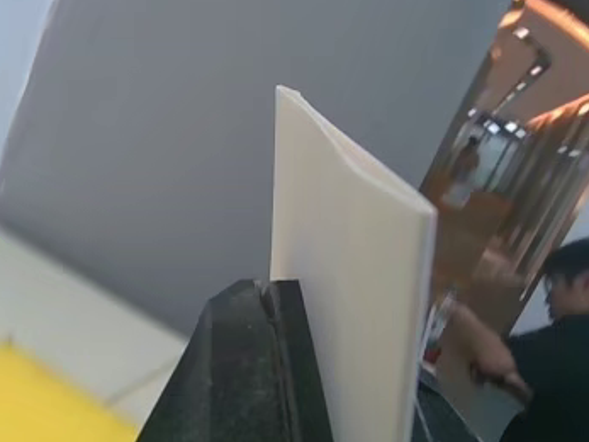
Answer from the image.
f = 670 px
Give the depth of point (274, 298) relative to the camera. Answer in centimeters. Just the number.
8.0
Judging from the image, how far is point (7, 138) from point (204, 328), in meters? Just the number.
0.941
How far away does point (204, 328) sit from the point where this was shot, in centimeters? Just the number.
7.4
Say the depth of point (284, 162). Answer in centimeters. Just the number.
8.4
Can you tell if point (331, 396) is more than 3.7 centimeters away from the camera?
yep
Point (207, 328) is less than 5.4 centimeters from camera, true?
nope
